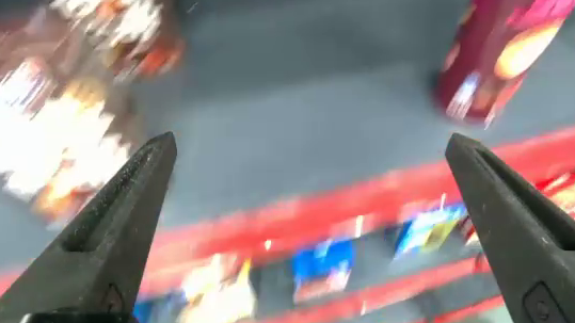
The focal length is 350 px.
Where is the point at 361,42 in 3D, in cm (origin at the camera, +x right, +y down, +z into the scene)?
(8.0, -13.0, 38.4)

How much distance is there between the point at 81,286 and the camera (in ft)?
0.22

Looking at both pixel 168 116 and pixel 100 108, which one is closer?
pixel 100 108

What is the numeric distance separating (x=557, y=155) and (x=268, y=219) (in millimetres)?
270

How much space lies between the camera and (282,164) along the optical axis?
0.30 metres

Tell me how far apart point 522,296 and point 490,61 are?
8.77 inches

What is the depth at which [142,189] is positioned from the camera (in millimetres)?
94

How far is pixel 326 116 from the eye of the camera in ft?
1.07

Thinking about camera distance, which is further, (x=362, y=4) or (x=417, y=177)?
(x=362, y=4)

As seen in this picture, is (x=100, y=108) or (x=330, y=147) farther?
(x=330, y=147)

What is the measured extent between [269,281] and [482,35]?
50.0 cm

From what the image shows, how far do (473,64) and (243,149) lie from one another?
0.637ft

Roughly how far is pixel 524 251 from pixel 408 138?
23.5 centimetres

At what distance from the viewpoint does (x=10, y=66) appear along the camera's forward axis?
6.50 inches

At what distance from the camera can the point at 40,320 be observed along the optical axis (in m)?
0.06

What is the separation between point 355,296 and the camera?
0.60 metres

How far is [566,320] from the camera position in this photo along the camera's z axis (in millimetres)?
70

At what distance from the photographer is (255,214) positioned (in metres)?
0.28

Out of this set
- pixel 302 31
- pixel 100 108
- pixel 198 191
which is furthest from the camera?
pixel 302 31

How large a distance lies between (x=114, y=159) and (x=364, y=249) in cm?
50.2

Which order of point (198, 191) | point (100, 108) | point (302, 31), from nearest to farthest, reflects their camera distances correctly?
point (100, 108)
point (198, 191)
point (302, 31)

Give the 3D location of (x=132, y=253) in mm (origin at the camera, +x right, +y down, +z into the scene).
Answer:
(-39, 23, 88)

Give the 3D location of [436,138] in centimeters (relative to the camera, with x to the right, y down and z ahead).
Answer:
(13.0, -2.0, 30.9)
